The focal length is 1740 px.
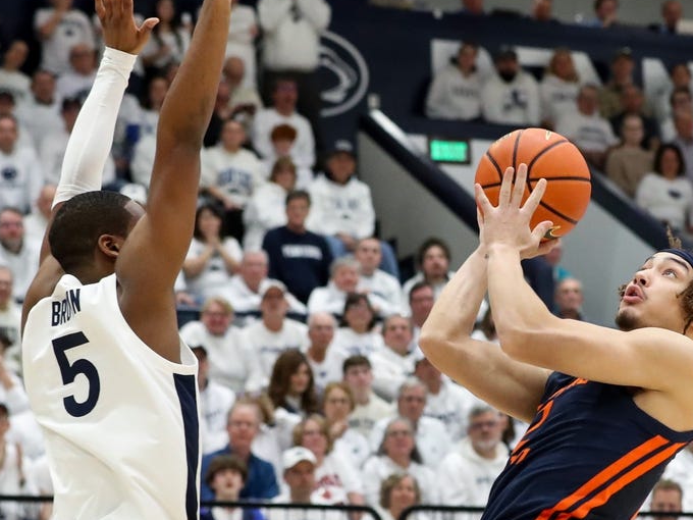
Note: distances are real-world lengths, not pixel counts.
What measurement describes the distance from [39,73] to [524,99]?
533 cm

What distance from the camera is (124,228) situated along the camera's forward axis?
464 centimetres

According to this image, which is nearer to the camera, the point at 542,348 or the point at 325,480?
the point at 542,348

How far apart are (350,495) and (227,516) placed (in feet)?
3.41

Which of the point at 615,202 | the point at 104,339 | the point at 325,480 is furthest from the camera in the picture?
the point at 615,202

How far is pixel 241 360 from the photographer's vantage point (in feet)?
41.1

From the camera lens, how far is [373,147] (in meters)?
17.6

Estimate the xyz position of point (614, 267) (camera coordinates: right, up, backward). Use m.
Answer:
(2.47, -0.07, -16.09)

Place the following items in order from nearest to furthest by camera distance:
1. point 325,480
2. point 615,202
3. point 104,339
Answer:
point 104,339 → point 325,480 → point 615,202

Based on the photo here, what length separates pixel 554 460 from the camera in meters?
4.61

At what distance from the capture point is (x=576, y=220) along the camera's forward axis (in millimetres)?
5248

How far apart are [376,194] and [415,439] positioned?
5761 millimetres

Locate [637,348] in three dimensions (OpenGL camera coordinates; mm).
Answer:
(756, -229, -4532)

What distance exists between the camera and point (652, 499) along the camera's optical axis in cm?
1094

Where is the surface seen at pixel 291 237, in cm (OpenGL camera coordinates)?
(-45, 19, -1429)

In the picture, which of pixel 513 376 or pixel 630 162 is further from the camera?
pixel 630 162

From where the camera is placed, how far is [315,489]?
1082cm

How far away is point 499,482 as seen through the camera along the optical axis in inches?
186

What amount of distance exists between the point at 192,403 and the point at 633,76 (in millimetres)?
15145

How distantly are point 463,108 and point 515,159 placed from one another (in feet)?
43.2

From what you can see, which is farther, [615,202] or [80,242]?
[615,202]

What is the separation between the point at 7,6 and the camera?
16.9 m

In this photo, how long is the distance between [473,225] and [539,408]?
34.6 feet
